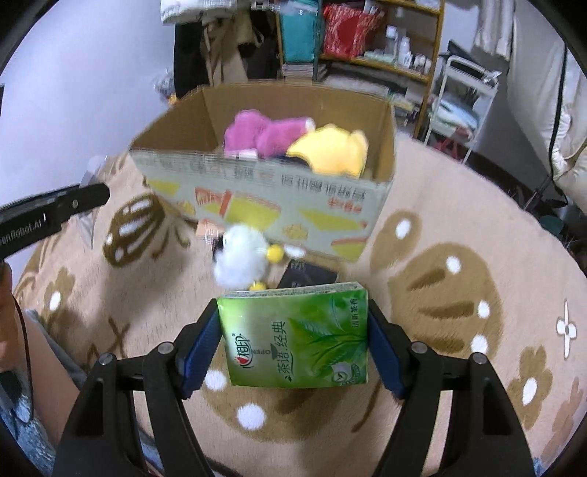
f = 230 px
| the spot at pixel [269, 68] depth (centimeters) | 91 |
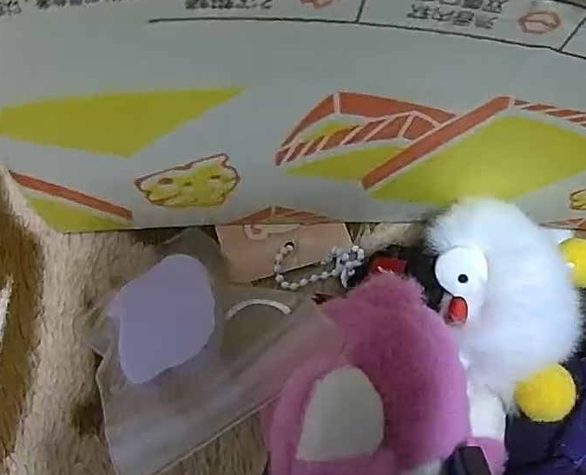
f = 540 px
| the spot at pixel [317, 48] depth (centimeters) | 10 |
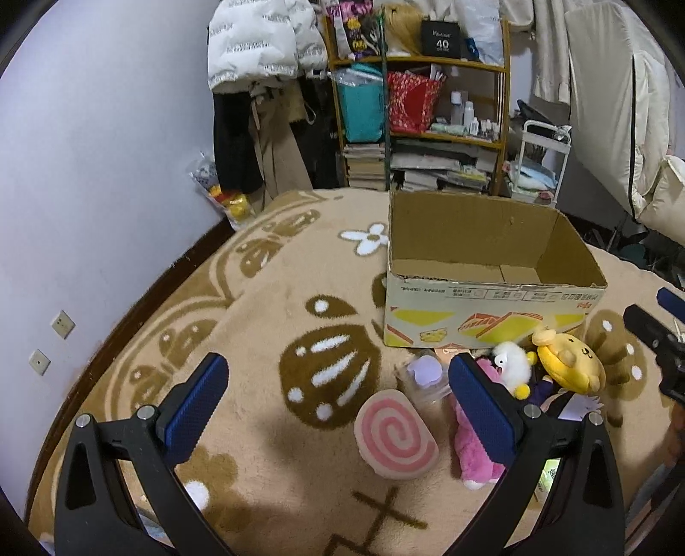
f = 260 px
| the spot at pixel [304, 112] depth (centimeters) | 97 |
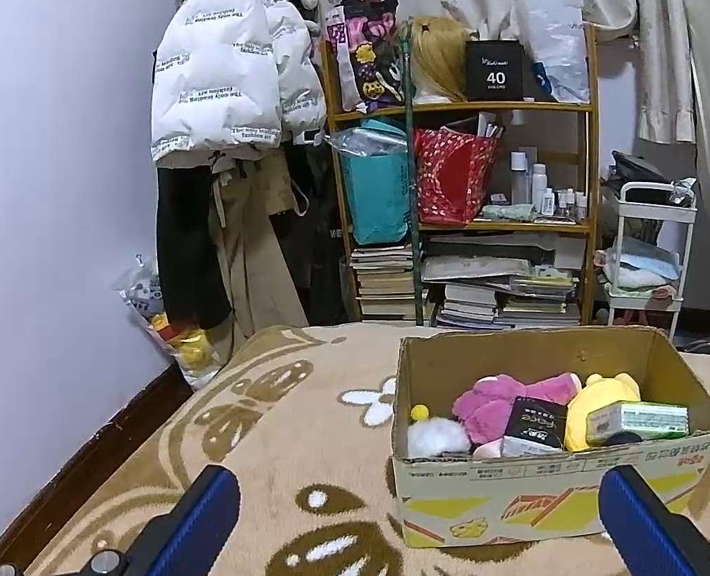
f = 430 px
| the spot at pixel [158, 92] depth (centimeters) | 81 |
